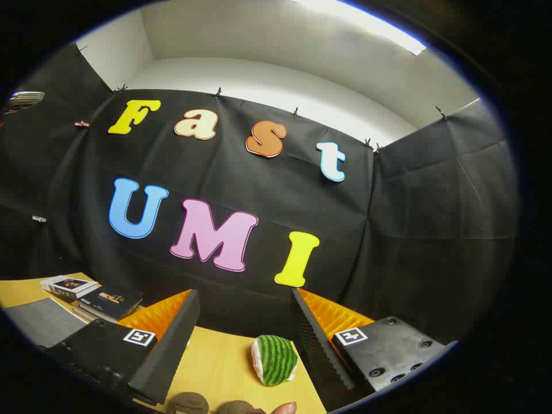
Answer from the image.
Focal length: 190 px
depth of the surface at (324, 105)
Approx. 1300 millimeters.
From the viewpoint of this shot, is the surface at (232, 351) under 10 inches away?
No.
